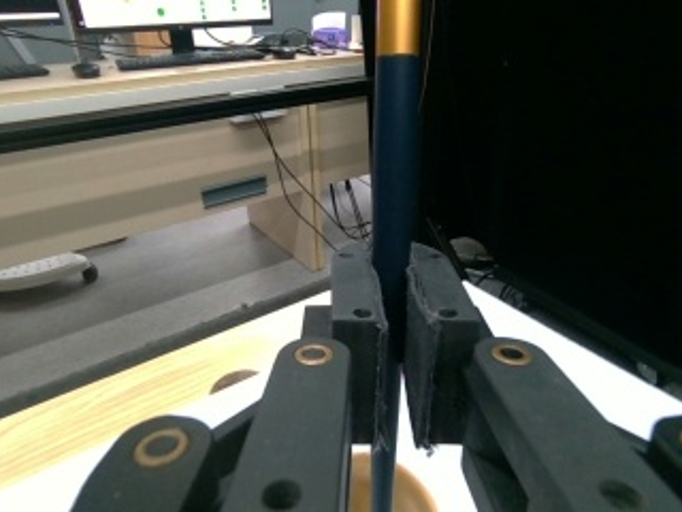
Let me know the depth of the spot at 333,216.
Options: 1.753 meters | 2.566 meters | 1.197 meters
1.753 meters
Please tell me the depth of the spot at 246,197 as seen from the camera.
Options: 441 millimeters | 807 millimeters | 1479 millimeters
1479 millimeters
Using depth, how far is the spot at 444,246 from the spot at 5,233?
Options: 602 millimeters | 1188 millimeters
1188 millimeters
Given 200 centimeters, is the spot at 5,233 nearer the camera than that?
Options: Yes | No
Yes
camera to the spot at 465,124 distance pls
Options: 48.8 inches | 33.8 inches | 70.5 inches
48.8 inches
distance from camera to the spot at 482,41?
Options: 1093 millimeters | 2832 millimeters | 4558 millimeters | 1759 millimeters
1093 millimeters
